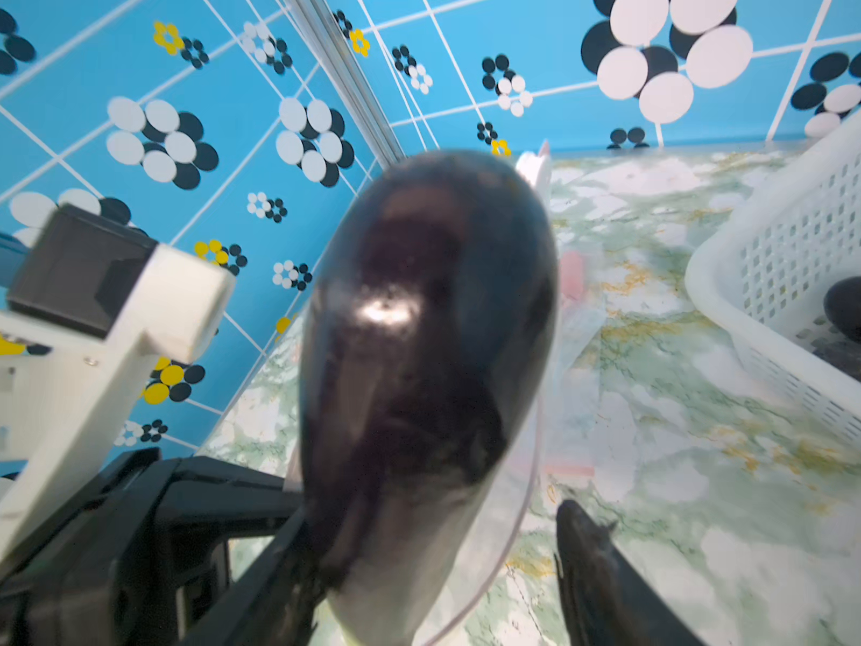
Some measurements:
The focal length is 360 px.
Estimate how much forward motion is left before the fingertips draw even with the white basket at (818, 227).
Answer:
0.193 metres
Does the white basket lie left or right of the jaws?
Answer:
right
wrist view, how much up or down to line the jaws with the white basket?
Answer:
up 0.027 metres
